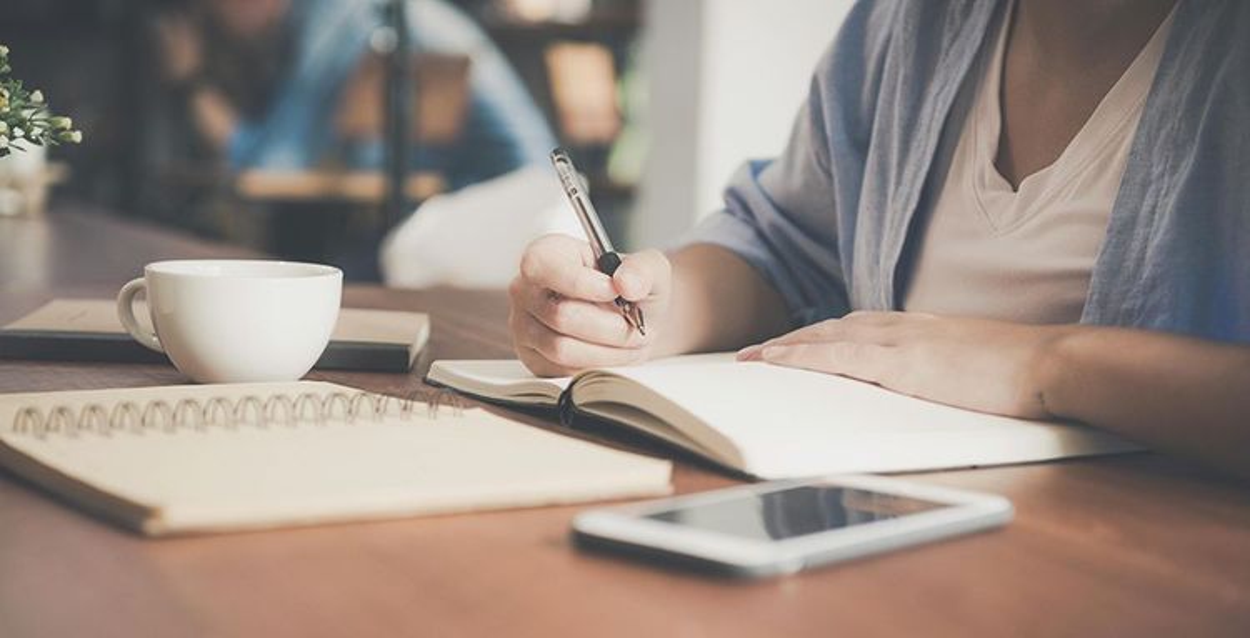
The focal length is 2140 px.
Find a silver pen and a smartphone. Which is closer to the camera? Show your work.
Silver pen: at (594, 232), depth ≈ 99.5 cm
Smartphone: at (789, 522), depth ≈ 70.9 cm
Comparison: 70.9 < 99.5
Answer: smartphone
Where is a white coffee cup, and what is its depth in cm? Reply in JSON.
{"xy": [235, 317], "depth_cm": 91.5}
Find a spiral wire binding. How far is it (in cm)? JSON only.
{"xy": [234, 412], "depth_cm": 81.0}
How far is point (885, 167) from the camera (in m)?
1.216
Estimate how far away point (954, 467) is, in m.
0.835
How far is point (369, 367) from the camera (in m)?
1.037
